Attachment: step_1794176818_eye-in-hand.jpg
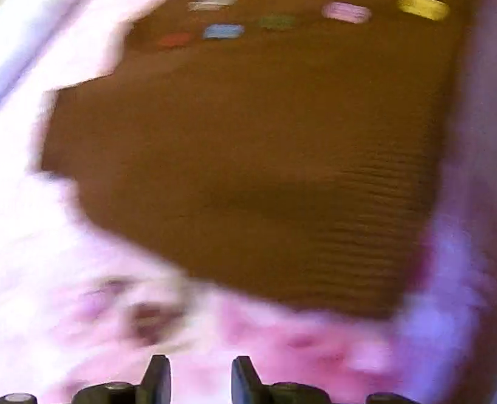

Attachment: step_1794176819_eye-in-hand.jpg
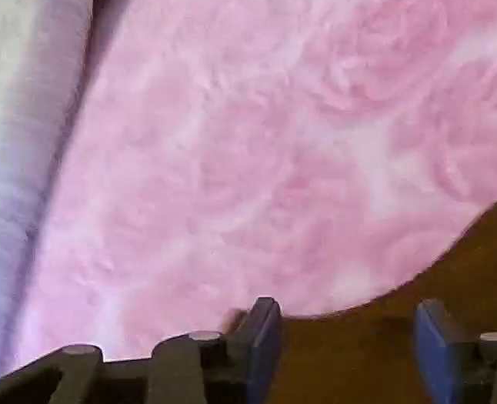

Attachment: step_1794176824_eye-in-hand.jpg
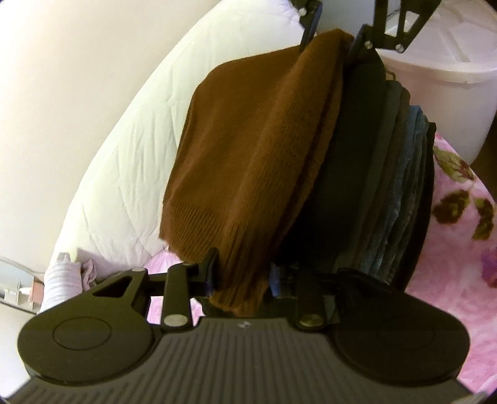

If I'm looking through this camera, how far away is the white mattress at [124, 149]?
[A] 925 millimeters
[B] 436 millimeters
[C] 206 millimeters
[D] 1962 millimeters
[B]
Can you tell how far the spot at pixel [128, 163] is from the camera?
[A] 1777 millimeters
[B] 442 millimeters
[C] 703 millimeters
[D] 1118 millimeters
[B]
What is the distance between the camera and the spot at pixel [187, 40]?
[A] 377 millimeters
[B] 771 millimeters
[A]
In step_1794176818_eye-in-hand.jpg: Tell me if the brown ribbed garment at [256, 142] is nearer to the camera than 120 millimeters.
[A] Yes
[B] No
[B]
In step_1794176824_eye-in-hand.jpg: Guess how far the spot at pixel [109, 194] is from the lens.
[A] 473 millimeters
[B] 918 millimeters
[A]
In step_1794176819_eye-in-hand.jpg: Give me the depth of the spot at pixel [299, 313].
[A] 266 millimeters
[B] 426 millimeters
[A]
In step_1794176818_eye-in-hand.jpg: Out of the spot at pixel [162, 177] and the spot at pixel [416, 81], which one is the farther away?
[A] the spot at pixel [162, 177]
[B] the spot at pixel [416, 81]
[A]
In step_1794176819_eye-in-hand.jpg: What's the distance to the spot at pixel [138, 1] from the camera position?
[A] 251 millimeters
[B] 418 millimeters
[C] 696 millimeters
[C]
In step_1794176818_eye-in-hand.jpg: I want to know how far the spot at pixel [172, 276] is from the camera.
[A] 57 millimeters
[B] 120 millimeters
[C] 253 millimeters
[C]
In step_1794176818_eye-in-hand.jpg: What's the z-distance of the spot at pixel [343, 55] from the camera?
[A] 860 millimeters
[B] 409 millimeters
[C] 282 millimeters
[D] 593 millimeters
[C]
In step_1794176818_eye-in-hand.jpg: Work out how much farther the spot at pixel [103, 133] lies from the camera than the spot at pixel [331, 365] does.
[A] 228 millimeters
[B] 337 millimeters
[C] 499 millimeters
[A]
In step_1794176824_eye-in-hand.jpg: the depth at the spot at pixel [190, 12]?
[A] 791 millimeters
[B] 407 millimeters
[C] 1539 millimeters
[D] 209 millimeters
[B]
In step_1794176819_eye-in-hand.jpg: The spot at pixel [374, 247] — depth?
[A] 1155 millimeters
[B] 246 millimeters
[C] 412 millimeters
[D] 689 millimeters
[B]
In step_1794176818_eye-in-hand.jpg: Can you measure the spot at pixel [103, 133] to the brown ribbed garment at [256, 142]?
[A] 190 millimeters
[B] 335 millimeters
[A]
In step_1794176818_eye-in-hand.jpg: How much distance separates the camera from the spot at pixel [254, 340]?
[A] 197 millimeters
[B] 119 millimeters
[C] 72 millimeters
[A]
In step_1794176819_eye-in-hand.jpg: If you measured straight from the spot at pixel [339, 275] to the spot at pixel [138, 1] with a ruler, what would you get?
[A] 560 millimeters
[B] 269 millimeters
[A]
